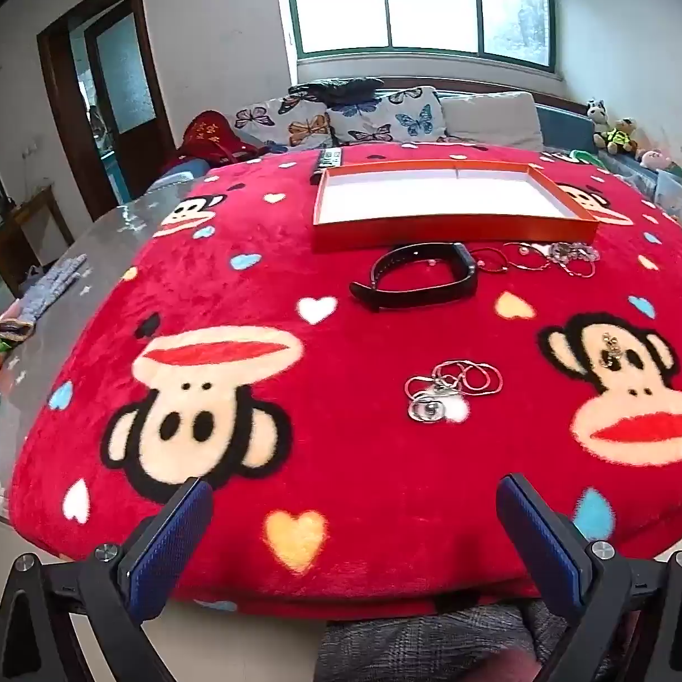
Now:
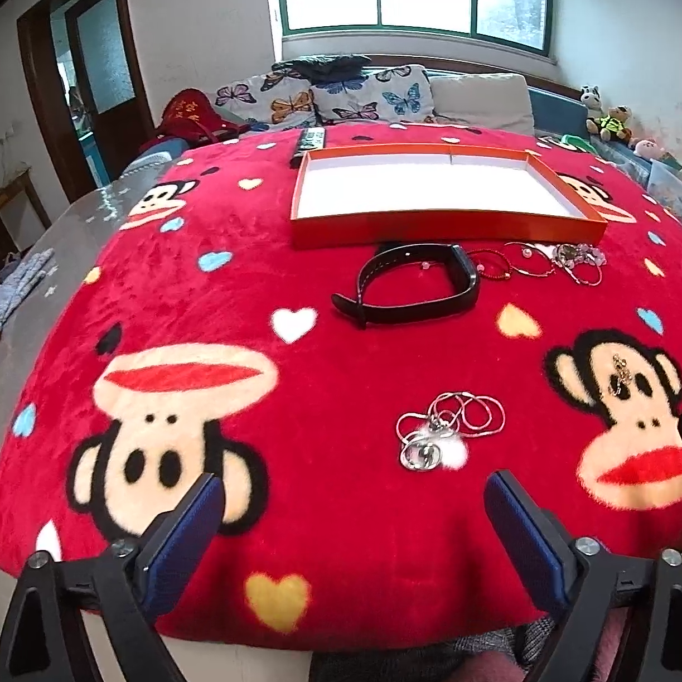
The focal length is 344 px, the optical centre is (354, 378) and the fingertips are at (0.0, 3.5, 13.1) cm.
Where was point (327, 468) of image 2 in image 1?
[344, 420]
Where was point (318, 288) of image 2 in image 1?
[337, 281]
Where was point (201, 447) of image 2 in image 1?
[232, 407]
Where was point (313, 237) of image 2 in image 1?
[332, 240]
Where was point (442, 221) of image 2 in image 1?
[447, 225]
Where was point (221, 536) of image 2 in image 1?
[245, 480]
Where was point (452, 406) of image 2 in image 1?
[454, 371]
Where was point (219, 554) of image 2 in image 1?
[244, 496]
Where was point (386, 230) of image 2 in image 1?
[397, 234]
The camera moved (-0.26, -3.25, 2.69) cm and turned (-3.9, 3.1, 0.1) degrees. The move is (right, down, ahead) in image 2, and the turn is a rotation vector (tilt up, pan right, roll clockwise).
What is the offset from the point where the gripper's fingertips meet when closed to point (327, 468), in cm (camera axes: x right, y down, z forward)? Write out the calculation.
Match in image 1: (344, 420)
Lens distortion: small
Corrected for the turn = (344, 420) rotated by (3.9, -3.1, -0.1) degrees = (325, 397)
Shift in y = 397 - 468 = -71 px
Pixels from centre = 397 - 378 = 19 px
Depth = (focal length * move down - pixels from centre * move ahead) / shift = (344 * (-3.25) - 19 * 2.69) / (-71) = (-1118 - 51.11) / (-71) = -1169.11 / (-71) = 16.5 cm
Right of the camera = (x - centre x) * depth / focal length = (327 - 354) * 16.5 / 344 = -1.3 cm
Down from the camera = (y - centre y) * depth / focal length = (468 - 378) * 16.5 / 344 = 4.3 cm
Offset = (right, down, depth) - fingertips = (-1.3, 4.3, 16.5) - (0.0, 3.5, 13.1) = (-1.3, 0.8, 3.4) cm
Between the fingers? no
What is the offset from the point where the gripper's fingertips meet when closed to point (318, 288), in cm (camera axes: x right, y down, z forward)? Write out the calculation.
Match in image 1: (337, 281)
Lens distortion: small
Corrected for the turn = (337, 281) rotated by (3.9, -3.1, -0.1) degrees = (317, 255)
Shift in y = 255 - 288 = -33 px
Pixels from centre = 255 - 378 = -123 px
Depth = (focal length * move down - pixels from centre * move ahead) / shift = (344 * (-3.25) - (-123) * 2.69) / (-33) = (-1118 - (-330.87)) / (-33) = -787.13 / (-33) = 23.9 cm
Right of the camera ~ -2.6 cm
Down from the camera ~ -6.4 cm
Offset = (right, down, depth) - fingertips = (-2.6, -6.4, 23.9) - (0.0, 3.5, 13.1) = (-2.6, -9.9, 10.8) cm
Between the fingers? no
